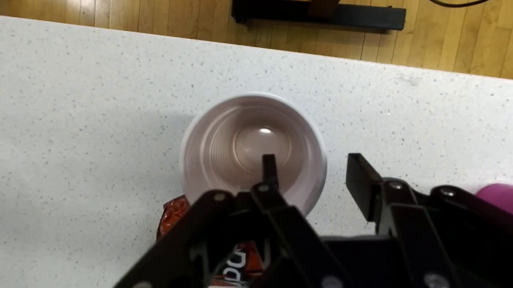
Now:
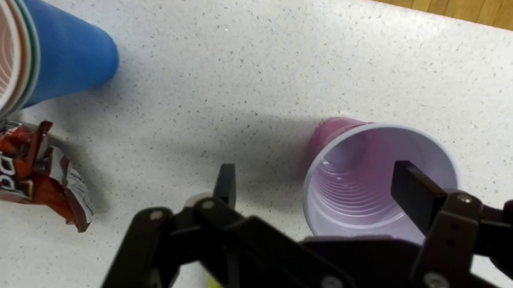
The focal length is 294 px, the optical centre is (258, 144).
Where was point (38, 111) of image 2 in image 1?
hidden
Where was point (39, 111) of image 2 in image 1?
hidden
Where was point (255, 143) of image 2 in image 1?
hidden
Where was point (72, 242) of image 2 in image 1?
out of view
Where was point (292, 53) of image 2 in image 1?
[440, 143]
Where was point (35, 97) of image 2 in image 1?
hidden
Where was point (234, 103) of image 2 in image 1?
hidden
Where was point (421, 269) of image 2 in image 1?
on the gripper
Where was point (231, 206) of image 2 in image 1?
on the gripper
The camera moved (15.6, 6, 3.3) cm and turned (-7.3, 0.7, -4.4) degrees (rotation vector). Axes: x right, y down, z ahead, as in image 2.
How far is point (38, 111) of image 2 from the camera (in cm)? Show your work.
In image 1: hidden, so can't triangulate
Estimated depth ≈ 29.8 cm
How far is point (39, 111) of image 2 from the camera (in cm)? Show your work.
In image 1: hidden, so can't triangulate
Estimated depth ≈ 29.8 cm
